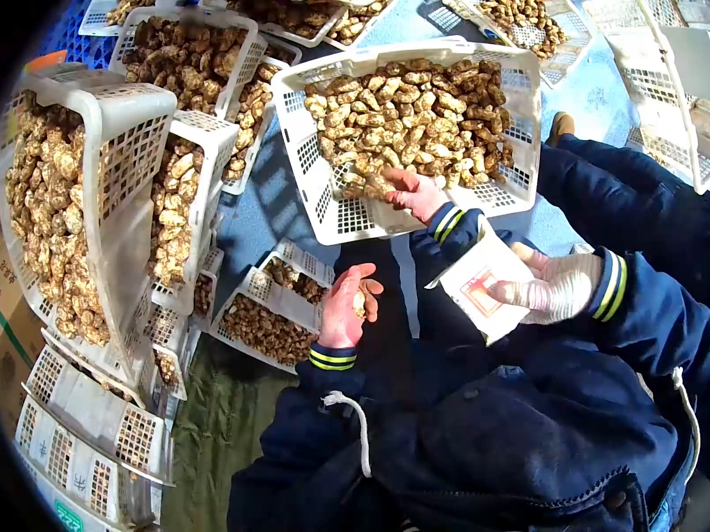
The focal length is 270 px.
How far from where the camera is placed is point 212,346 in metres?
1.32

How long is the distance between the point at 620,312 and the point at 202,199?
19.46 inches

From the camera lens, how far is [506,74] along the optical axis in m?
0.40

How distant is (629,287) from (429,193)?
0.31 m

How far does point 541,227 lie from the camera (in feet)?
3.50

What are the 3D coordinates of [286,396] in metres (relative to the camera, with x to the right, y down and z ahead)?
(-0.100, 0.182, 0.345)

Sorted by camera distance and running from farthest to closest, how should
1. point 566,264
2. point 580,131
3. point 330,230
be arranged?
1. point 580,131
2. point 330,230
3. point 566,264

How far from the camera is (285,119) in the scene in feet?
1.33

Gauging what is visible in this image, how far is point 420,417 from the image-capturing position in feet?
0.75

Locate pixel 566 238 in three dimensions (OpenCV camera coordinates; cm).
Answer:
(105.7, -14.3, 106.6)

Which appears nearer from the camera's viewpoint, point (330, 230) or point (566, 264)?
point (566, 264)

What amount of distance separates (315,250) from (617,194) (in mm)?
1095

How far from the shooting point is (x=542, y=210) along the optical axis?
103.8 cm

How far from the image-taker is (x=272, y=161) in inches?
35.57

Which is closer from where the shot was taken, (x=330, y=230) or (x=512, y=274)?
(x=512, y=274)

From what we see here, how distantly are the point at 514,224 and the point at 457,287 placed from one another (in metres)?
0.96

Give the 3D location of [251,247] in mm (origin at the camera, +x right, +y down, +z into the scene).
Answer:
(-444, -77, 1113)

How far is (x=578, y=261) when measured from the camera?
213 millimetres

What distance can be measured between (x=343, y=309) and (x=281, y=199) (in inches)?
30.02

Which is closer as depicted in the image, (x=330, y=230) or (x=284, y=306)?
(x=330, y=230)

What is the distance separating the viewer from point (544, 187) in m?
0.59

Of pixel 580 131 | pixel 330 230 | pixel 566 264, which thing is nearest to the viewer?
pixel 566 264

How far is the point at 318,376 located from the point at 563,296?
0.31 metres
